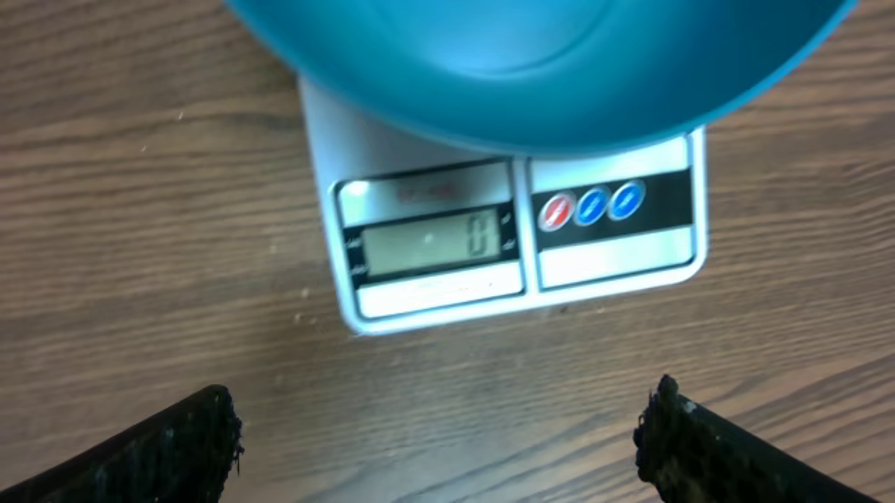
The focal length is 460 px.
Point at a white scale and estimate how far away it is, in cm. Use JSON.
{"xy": [473, 235], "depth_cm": 17.9}
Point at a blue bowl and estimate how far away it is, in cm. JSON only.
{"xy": [569, 77], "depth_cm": 15.9}
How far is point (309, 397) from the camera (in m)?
0.20
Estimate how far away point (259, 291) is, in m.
0.19
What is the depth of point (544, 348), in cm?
20.3
